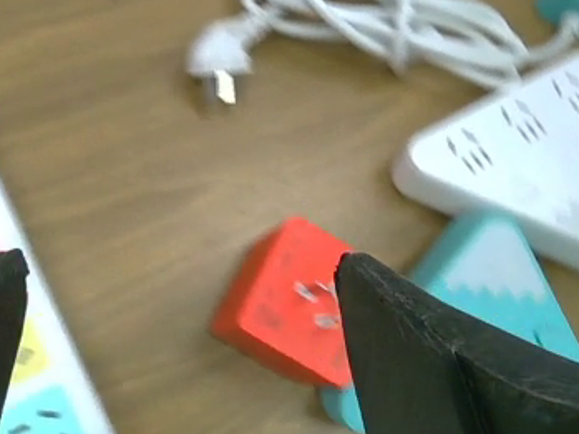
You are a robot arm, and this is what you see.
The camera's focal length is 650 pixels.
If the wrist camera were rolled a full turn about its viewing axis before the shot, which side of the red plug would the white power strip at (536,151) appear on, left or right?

right

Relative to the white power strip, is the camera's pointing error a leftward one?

yes

